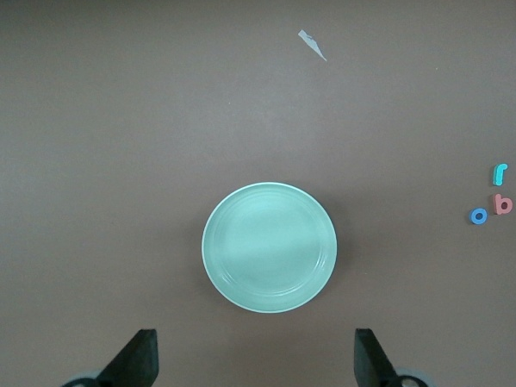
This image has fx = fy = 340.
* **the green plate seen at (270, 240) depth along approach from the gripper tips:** 34 centimeters.
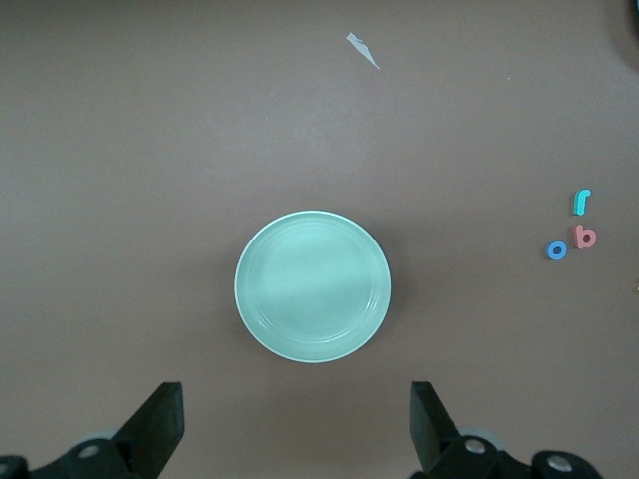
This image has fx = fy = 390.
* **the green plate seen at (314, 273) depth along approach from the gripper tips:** 34 centimeters.
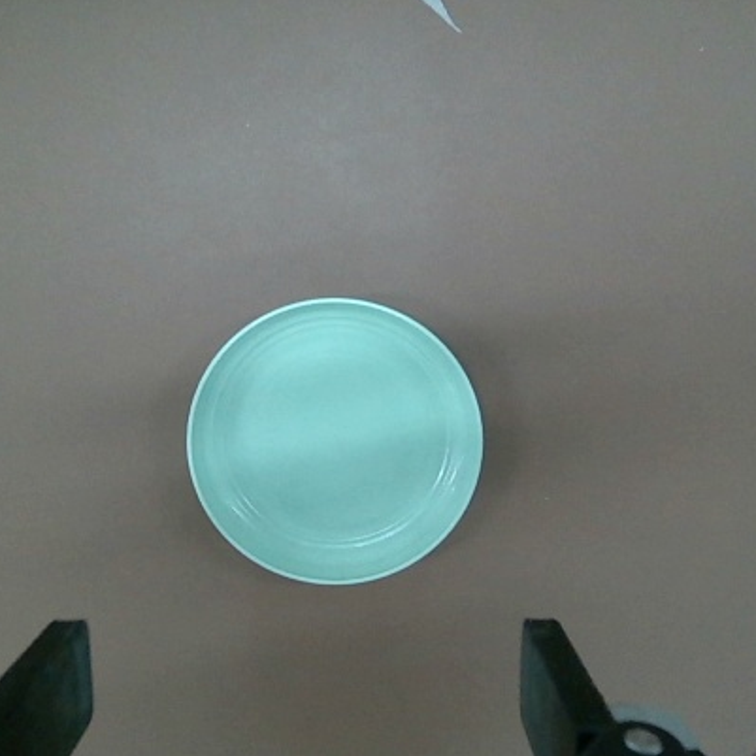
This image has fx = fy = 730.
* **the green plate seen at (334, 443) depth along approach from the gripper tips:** 34 centimeters.
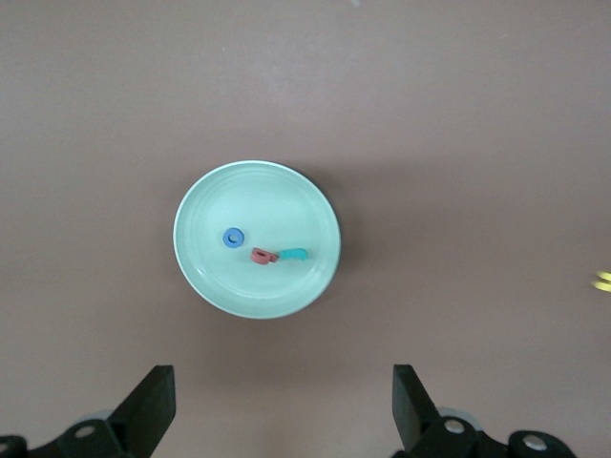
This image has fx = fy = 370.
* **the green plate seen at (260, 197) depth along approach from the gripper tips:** 29 centimeters.
